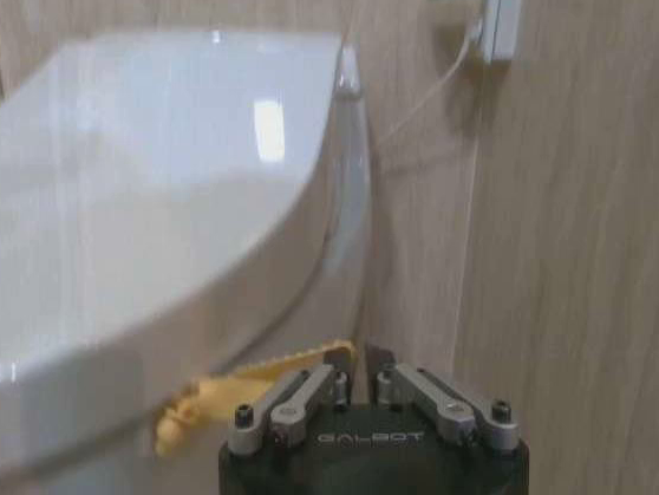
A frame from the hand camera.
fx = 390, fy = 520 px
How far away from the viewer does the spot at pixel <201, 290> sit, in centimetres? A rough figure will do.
approx. 22 cm
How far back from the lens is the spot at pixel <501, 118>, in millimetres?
approx. 635 mm
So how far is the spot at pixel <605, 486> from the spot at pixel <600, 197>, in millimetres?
approx. 200 mm
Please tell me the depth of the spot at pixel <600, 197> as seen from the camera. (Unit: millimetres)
approx. 358 mm
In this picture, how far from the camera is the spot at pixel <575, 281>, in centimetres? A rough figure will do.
approx. 39 cm
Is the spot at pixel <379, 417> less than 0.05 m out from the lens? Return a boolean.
false
